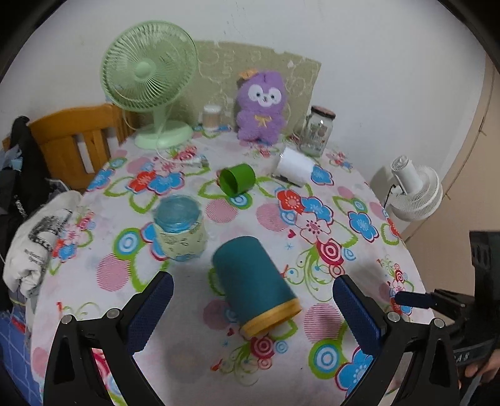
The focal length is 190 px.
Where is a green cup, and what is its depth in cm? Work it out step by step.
Location: (242, 172)
Edges: (231, 167), (243, 192)
Span in pixels = sqrt((243 - 231)^2 + (192 - 167)^2) = 28 px
Actual span: about 4.9 cm
Depth = focal length * actual span / span in pixels = 190 * 4.9 / 28 = 33.3 cm
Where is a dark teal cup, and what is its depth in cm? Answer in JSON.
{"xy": [261, 298], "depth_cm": 17.4}
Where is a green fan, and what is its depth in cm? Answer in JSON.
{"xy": [146, 72], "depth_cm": 25.1}
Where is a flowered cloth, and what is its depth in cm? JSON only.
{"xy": [327, 229], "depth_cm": 33.3}
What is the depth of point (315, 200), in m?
0.386
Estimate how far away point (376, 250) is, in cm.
31.8
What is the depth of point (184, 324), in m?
0.190
